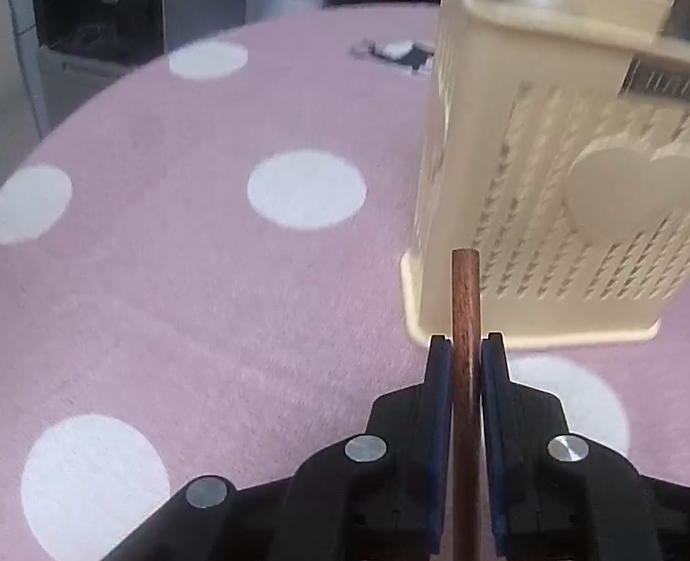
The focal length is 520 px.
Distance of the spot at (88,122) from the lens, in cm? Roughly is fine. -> 34 cm
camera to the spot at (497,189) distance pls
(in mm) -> 159 mm
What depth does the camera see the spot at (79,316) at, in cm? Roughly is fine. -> 24 cm
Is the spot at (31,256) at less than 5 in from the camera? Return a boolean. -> false
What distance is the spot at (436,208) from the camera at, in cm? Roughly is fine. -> 18 cm
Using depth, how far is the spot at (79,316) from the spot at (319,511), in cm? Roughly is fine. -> 21 cm
